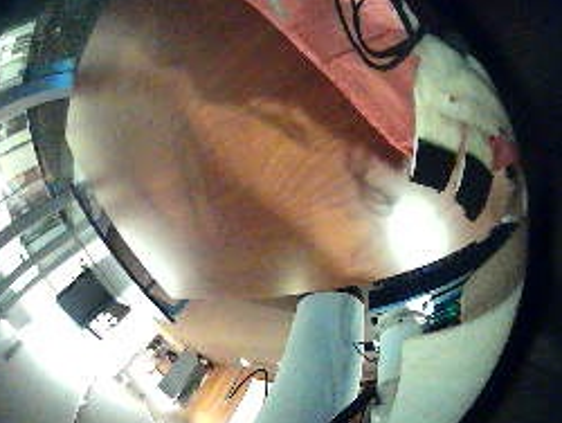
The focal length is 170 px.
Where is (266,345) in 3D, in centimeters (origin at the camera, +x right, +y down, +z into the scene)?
(-8.9, 193.8, 203.5)

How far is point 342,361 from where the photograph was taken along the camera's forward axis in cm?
65.3

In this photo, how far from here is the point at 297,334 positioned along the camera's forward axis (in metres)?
0.910

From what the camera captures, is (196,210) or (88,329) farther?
(88,329)

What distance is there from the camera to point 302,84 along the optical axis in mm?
125

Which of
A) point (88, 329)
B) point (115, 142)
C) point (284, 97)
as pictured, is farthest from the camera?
point (88, 329)

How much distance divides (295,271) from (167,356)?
29.023 ft

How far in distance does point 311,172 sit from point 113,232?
298.2cm

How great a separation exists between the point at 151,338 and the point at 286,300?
7.371 m

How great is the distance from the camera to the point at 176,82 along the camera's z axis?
13.3 cm

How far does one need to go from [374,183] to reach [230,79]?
0.521ft

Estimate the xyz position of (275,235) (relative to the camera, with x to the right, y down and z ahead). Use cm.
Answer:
(-0.6, 2.7, 19.7)

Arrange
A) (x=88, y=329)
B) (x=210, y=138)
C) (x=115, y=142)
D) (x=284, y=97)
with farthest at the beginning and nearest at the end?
1. (x=88, y=329)
2. (x=115, y=142)
3. (x=210, y=138)
4. (x=284, y=97)

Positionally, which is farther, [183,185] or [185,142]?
[183,185]

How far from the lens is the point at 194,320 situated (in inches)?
94.29

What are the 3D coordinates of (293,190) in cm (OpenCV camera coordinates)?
(1.3, -2.1, 16.9)

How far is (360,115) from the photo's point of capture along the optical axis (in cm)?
12.7

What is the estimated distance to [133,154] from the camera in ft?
0.608

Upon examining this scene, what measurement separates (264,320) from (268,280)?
1.870 m

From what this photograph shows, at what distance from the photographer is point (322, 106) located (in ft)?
0.429

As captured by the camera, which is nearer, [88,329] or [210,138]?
[210,138]

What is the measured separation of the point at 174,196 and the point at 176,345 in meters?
7.092

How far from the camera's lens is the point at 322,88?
0.124m
